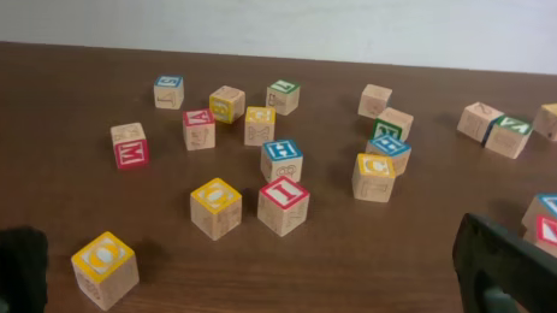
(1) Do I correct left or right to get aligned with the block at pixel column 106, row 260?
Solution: left
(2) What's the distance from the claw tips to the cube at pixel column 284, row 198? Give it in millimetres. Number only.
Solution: 223
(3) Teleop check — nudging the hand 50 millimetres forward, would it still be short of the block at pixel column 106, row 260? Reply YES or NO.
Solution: YES
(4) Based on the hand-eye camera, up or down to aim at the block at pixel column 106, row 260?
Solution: down
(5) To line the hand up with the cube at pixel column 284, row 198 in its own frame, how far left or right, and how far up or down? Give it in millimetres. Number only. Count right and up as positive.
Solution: 37, -130
